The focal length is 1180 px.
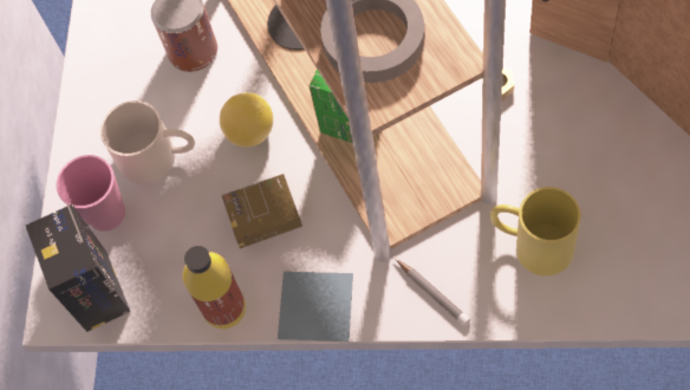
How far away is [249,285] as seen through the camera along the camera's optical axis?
5.028ft

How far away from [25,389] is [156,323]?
549 mm

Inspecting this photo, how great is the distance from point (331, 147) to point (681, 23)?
479 millimetres

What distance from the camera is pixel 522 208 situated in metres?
1.43

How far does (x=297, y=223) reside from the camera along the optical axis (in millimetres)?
1548

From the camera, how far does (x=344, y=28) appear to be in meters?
1.03

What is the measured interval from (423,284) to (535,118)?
0.935 feet

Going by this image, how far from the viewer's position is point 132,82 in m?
1.68

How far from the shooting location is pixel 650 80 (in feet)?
5.11

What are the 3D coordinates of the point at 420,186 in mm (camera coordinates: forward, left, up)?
(1555, -99, 12)

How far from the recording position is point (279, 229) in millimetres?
1545

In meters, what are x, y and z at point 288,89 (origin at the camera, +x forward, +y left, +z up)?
(1.637, 0.078, 0.147)

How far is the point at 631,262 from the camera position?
149.7cm

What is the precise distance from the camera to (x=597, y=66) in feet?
5.32

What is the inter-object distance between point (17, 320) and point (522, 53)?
92.8cm

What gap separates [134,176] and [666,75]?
2.339 feet

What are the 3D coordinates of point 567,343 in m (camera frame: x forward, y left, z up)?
(1.469, -0.275, -0.183)
